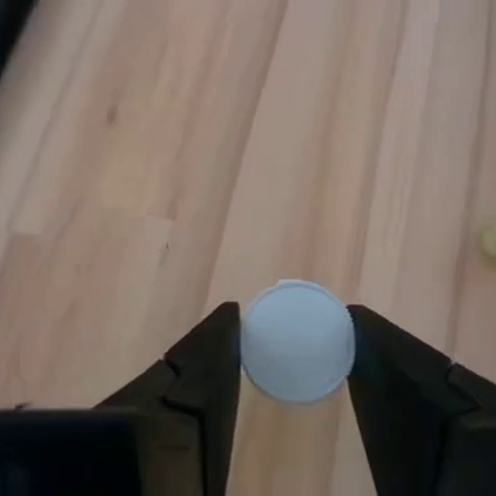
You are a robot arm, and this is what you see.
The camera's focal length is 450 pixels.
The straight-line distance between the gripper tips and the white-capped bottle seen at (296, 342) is 0.6 in.
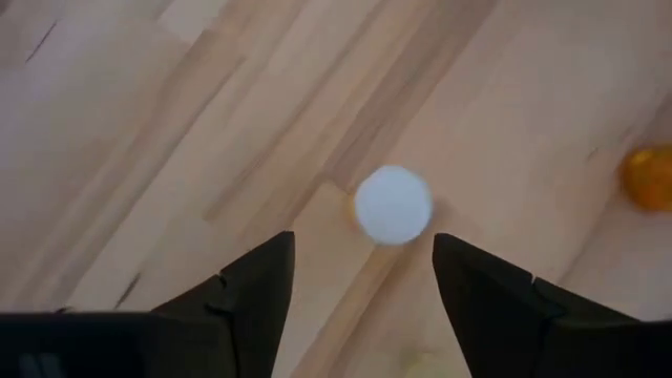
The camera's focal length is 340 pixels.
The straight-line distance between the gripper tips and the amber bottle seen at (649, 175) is 6.5 in.
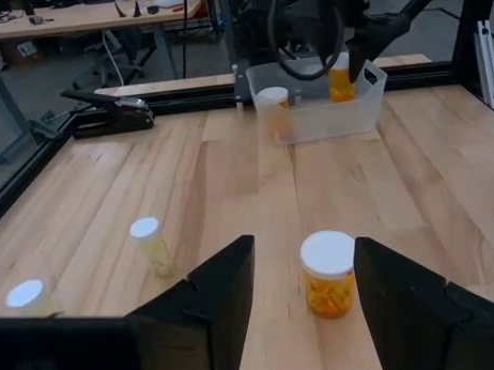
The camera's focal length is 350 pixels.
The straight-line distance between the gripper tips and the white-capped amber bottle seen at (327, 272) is 5.9 in.
